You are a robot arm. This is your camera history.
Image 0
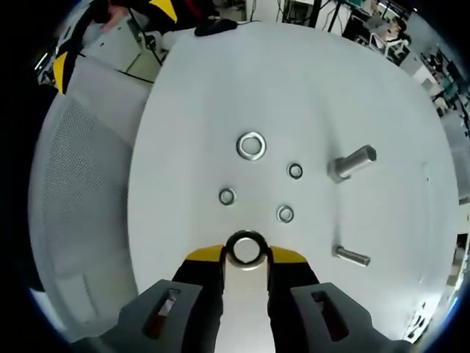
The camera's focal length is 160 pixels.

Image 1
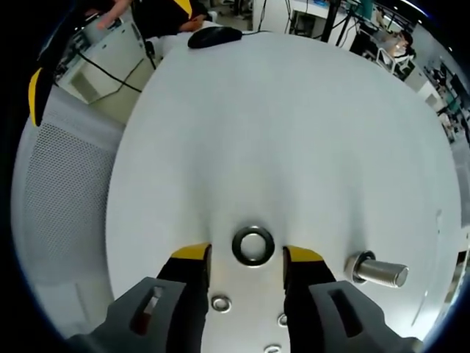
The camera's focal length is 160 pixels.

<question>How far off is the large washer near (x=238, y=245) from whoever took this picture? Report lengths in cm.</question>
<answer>12.4 cm</answer>
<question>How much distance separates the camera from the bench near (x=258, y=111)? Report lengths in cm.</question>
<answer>16.2 cm</answer>
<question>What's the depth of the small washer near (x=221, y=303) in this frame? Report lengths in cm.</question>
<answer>10.8 cm</answer>
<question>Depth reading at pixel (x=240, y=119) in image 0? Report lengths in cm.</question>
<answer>18.5 cm</answer>
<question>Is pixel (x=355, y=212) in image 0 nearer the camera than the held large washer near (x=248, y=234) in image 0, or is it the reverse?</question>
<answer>The held large washer near (x=248, y=234) in image 0</answer>
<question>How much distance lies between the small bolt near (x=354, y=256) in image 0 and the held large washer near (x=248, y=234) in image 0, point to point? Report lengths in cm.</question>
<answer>11.1 cm</answer>
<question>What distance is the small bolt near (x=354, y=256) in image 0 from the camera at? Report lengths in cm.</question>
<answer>11.1 cm</answer>
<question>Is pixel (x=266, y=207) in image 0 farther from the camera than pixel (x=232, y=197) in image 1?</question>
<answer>Yes</answer>
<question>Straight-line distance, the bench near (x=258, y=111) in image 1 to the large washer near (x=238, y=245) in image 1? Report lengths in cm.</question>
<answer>13.9 cm</answer>
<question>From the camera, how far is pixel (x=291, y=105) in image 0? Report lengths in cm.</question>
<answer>18.8 cm</answer>
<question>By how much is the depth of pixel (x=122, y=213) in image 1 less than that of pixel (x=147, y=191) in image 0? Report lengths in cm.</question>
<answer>3.9 cm</answer>
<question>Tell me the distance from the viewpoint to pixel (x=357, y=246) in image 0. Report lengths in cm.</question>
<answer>14.5 cm</answer>
